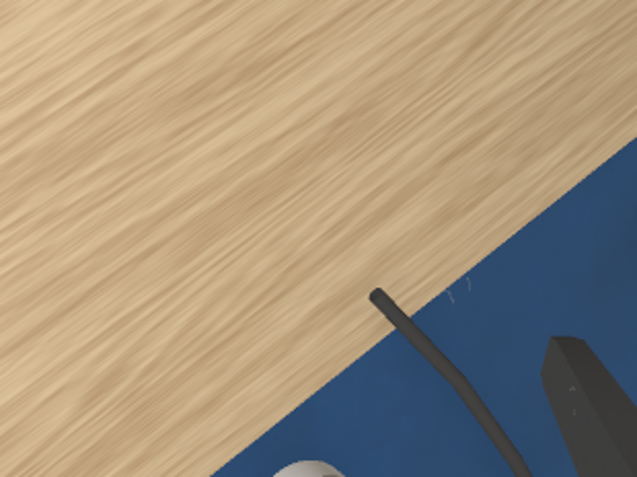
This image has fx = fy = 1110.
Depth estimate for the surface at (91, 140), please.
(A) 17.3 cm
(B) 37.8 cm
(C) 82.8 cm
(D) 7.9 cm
(B) 37.8 cm
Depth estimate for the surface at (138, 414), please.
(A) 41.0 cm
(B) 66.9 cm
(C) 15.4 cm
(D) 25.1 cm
(A) 41.0 cm
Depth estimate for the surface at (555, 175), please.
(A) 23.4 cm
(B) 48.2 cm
(B) 48.2 cm
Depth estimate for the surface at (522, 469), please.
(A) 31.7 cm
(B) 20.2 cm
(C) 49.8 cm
(C) 49.8 cm
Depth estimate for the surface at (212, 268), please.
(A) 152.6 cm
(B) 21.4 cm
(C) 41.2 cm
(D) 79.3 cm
(C) 41.2 cm
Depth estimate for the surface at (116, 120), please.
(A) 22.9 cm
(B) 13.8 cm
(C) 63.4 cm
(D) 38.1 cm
(D) 38.1 cm
